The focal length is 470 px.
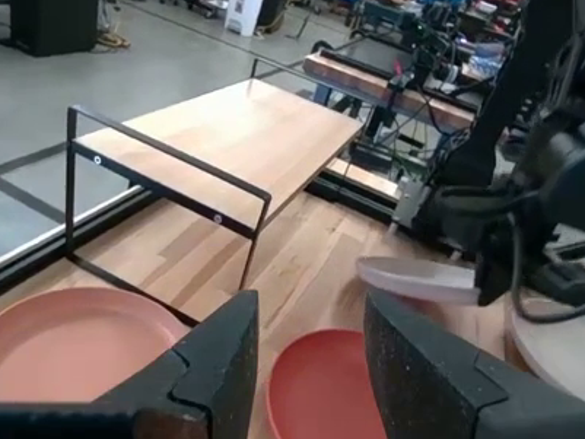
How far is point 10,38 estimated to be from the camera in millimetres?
3508

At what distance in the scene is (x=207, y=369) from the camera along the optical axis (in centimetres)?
6.7

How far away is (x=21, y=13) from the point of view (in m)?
3.343

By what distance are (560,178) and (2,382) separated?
0.466 m

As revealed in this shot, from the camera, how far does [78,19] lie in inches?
139.79

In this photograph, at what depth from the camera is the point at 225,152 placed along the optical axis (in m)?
0.506

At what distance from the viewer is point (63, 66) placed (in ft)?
11.287

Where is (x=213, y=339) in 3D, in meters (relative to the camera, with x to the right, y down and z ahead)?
(-0.013, 0.020, 0.078)

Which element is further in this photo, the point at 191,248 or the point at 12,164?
the point at 12,164

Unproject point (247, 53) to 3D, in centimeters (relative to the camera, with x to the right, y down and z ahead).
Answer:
(-48.8, -177.8, 507.6)

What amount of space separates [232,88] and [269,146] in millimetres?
192

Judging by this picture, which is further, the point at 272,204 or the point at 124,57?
the point at 124,57

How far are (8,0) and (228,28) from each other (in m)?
2.422

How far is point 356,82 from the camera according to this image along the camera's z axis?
177.8cm

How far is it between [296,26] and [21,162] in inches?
151.58

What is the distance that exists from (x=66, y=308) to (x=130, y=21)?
16.833 ft

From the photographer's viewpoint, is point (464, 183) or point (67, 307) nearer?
point (67, 307)

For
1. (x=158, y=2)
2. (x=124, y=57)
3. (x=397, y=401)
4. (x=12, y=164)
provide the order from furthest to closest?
(x=158, y=2) > (x=124, y=57) > (x=12, y=164) > (x=397, y=401)

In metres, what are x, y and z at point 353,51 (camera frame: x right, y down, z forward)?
(0.265, -0.731, 2.084)

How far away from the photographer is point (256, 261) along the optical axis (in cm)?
61.0

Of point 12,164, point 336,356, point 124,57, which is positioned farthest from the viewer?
point 124,57

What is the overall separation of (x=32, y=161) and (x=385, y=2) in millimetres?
2184

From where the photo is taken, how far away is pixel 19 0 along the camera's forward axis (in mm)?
3305
